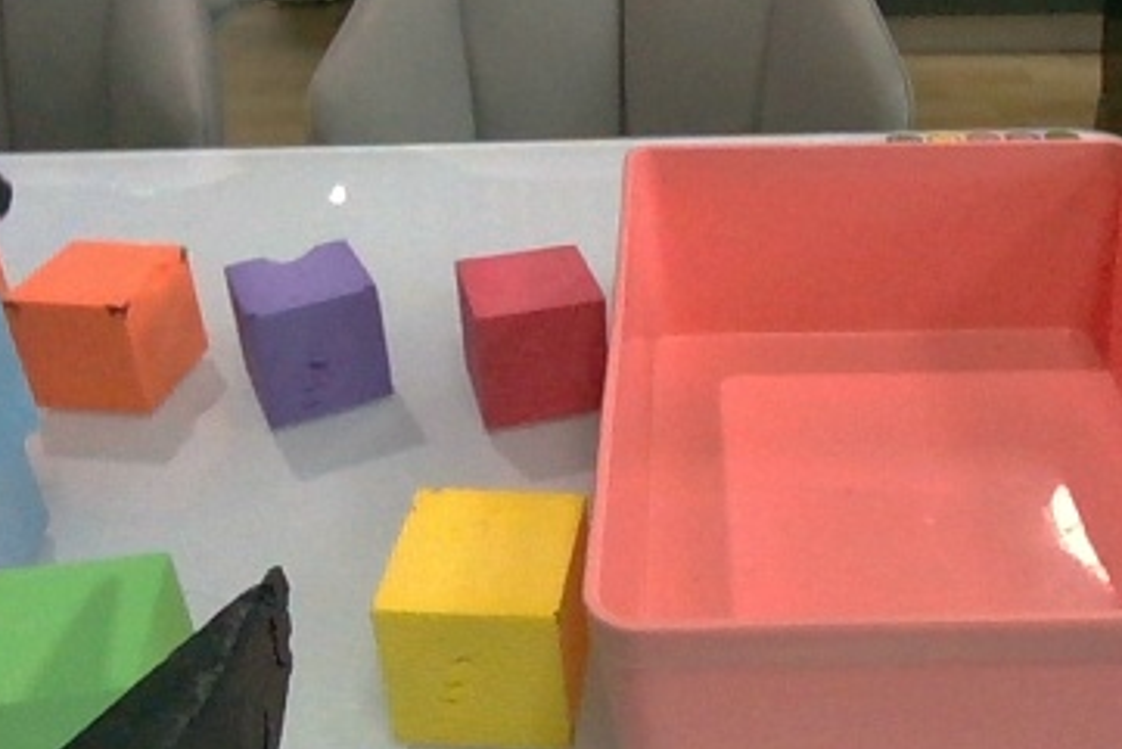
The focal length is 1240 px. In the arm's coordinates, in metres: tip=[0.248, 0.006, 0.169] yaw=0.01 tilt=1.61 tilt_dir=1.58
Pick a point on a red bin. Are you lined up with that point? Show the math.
Red bin: at (1024, 713)
Where the gripper would land, going straight down: below the image
Gap right in the image ≈ 0.087 m
Gap up in the image ≈ 0.167 m
Image right, in the arm's axes = (cos(yaw), sin(yaw)) = (cos(0.01), sin(0.01)) = (1.000, 0.010)
Image up, in the arm's axes = (-sin(yaw), cos(yaw)) = (-0.010, 1.000)
Move = gap right × image right + gap up × image up = 0.087 × (1.000, 0.010) + 0.167 × (-0.010, 1.000) = (0.085, 0.168) m
Target = tip + move = (0.248, 0.006) + (0.085, 0.168) = (0.333, 0.174) m
Length of the move = √(0.085² + 0.168²) = 0.188 m
Lined up (within 0.02 m)? 0.188 ≥ 0.02, so no
